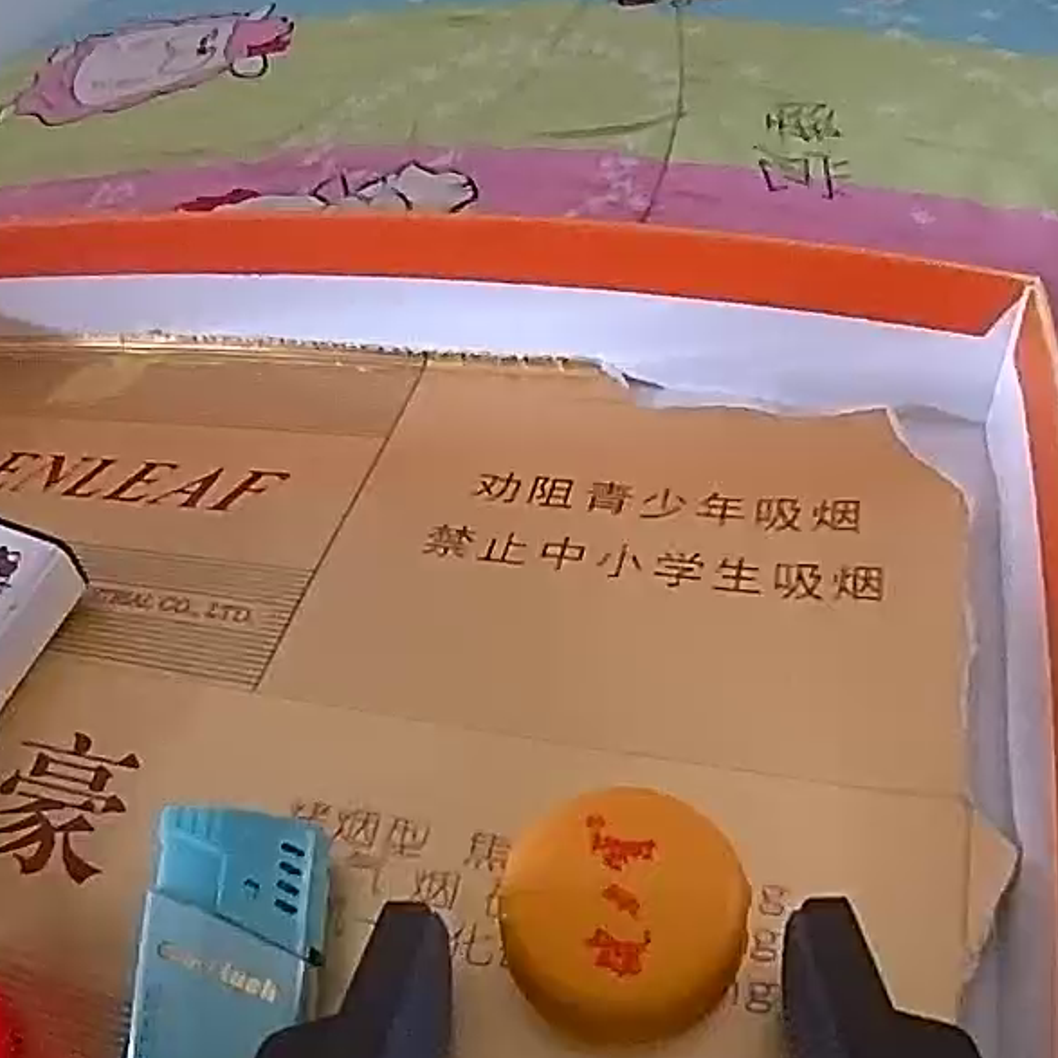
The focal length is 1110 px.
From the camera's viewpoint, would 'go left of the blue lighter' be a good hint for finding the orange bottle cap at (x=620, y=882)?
No

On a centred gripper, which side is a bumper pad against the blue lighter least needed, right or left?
Right

